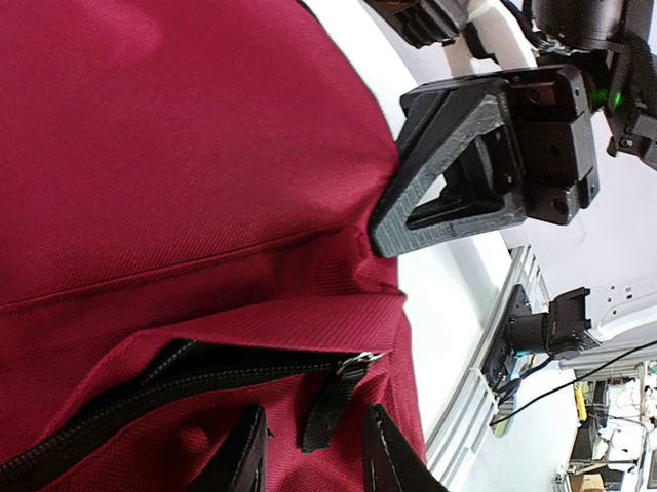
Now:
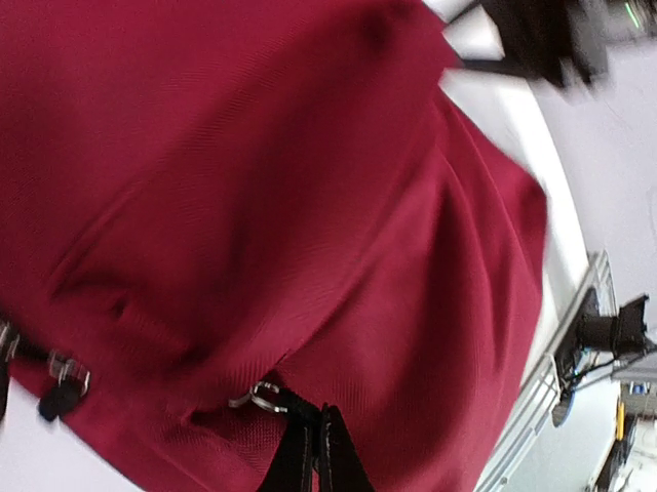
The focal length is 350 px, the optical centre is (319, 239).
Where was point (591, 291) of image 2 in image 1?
[518, 288]
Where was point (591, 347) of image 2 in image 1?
[525, 351]
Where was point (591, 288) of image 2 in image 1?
[518, 285]
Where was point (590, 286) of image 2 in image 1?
[516, 283]
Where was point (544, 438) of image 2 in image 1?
[487, 451]
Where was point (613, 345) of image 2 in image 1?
[546, 345]
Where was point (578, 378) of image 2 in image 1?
[515, 383]
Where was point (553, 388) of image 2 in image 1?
[487, 401]
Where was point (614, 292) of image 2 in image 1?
[545, 284]
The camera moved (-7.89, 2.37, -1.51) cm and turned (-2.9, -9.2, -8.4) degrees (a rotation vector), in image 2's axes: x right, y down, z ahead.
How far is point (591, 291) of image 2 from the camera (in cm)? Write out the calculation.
In image 1: (518, 288)
Lens distortion: too large to triangulate
Estimated depth: about 48.6 cm
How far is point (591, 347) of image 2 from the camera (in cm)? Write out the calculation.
In image 1: (525, 351)
Lens distortion: too large to triangulate
Estimated depth: about 42.1 cm
